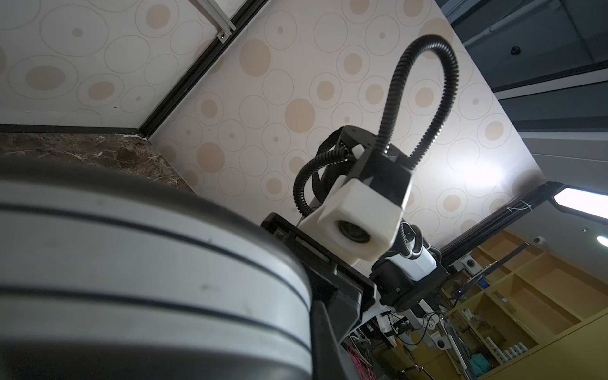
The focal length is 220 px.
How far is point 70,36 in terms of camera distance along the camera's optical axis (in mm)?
395

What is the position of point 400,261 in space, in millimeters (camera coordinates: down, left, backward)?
(120, -171, -389)

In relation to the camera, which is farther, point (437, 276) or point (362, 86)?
point (362, 86)

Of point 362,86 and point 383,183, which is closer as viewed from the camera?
point 383,183

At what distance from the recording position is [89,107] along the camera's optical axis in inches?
21.17

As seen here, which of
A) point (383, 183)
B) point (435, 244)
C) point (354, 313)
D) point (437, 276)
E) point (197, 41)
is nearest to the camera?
point (383, 183)

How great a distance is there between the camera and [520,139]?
720 mm

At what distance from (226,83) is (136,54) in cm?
25.2

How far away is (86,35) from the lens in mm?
412

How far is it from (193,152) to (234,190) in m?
0.194

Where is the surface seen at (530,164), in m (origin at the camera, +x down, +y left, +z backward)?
(-0.080, -0.756, -0.732)

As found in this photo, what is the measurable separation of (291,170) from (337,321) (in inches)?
26.18

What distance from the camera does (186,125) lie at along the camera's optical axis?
2.497 feet

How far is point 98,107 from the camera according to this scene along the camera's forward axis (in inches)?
21.94

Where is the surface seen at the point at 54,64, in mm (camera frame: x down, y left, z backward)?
(-228, 483, -411)

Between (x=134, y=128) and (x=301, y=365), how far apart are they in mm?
900

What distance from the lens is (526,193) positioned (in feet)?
2.474

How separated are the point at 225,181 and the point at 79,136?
15.49 inches

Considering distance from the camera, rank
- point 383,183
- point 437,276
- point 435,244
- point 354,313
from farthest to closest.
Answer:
point 435,244 > point 437,276 > point 354,313 > point 383,183

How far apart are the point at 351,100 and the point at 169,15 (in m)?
0.531

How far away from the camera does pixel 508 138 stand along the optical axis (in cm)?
72.1

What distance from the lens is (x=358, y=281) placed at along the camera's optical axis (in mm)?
165

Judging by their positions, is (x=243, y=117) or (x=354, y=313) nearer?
(x=354, y=313)
